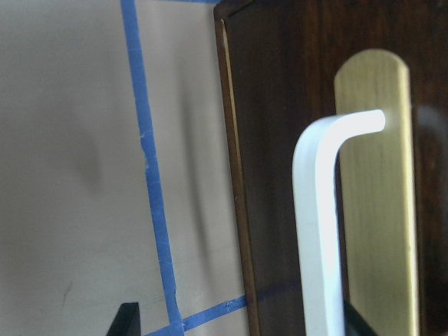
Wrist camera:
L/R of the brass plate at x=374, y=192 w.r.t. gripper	right
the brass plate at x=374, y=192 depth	0.148 metres
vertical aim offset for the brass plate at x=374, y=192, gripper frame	0.056 metres up
